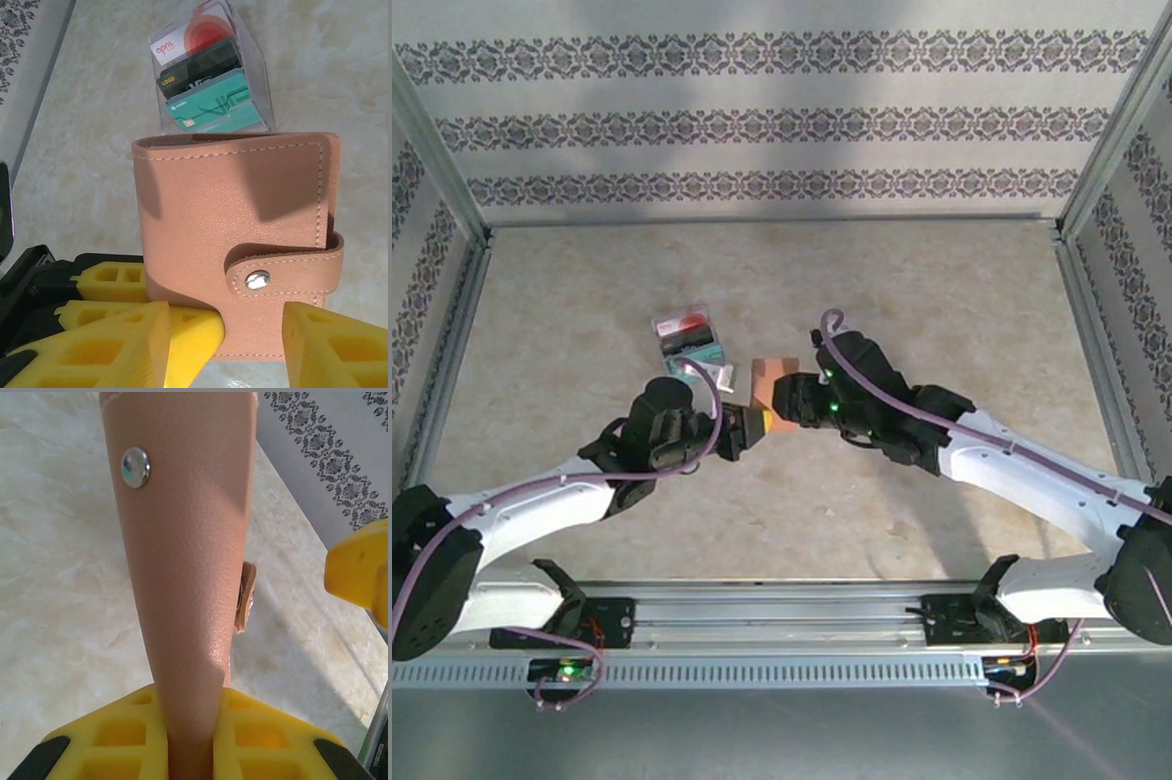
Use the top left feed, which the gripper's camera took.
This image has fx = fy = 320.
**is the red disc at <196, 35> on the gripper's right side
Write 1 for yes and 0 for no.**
0

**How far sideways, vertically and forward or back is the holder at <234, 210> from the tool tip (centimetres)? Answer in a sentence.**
The move is 0.3 centimeters to the right, 2.0 centimeters up and 3.0 centimeters forward.

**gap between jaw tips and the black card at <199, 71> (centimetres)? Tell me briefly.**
26.9 centimeters in a straight line.

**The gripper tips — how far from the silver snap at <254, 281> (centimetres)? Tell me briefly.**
Estimated at 2.7 centimeters.

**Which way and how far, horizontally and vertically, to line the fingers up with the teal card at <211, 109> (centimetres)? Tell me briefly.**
Approximately 1.2 centimeters to the left and 1.4 centimeters up.

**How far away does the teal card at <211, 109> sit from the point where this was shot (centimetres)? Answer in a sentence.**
The camera is 31.2 centimeters from the teal card at <211, 109>.

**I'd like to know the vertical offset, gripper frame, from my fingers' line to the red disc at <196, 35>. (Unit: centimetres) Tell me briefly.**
Just 8.0 centimeters up.

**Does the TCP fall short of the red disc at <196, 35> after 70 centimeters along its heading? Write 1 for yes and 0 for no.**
0

